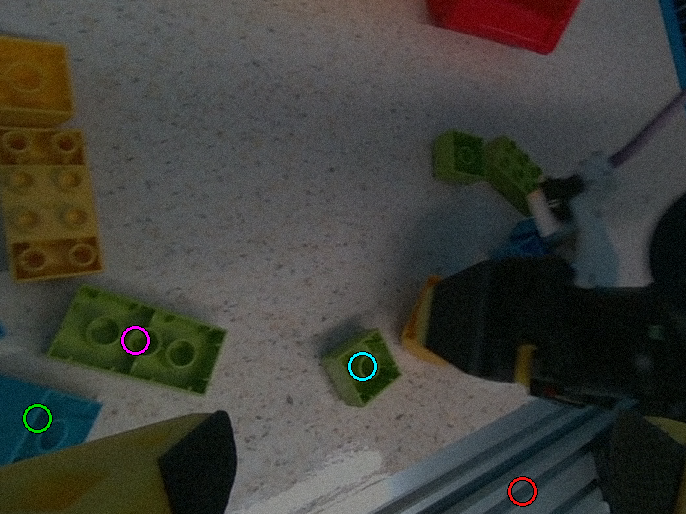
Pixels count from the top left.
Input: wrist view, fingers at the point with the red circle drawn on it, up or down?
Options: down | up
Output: down
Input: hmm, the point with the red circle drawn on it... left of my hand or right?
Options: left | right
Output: right
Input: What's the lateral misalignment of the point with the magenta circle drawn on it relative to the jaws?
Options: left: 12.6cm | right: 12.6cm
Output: left: 12.6cm
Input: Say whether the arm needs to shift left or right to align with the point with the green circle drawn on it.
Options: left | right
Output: left
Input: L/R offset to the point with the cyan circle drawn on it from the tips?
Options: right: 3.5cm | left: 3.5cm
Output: left: 3.5cm
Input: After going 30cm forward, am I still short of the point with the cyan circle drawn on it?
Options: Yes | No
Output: No
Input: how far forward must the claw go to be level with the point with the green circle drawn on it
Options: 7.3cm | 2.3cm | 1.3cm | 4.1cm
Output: 7.3cm
